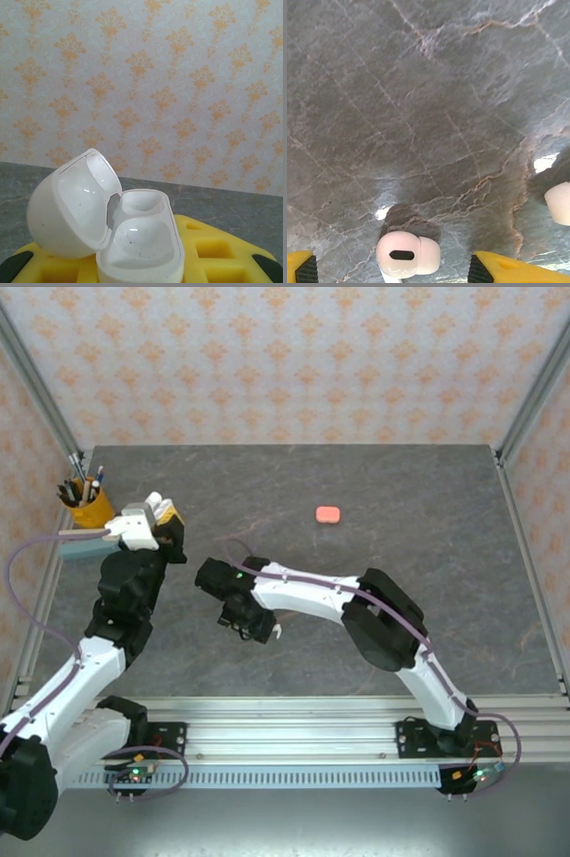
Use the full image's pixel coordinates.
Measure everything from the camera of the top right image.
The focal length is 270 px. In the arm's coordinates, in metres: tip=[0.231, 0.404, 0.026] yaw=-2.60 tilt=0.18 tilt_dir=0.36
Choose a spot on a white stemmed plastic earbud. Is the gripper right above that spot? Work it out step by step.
White stemmed plastic earbud: pixel (405, 257)
Where the gripper would land: (393, 263)
Error right in the picture ~ 0.004 m
Error up in the picture ~ 0.007 m
Picture right, in the arm's axes = (cos(yaw), sin(yaw)) = (cos(-2.60), sin(-2.60)) = (-0.857, -0.516)
Picture up, in the arm's axes = (-sin(yaw), cos(yaw)) = (0.516, -0.857)
Move = error right * picture right + error up * picture up = 0.004 * (-0.857, -0.516) + 0.007 * (0.516, -0.857) = (0.000, -0.008) m
Target = tip + move = (0.231, 0.404) + (0.000, -0.008) = (0.231, 0.396) m
Distance to move = sqrt(0.000**2 + (-0.008)**2) = 0.008 m
Lined up (within 0.02 m)? 0.008 < 0.02, so yes
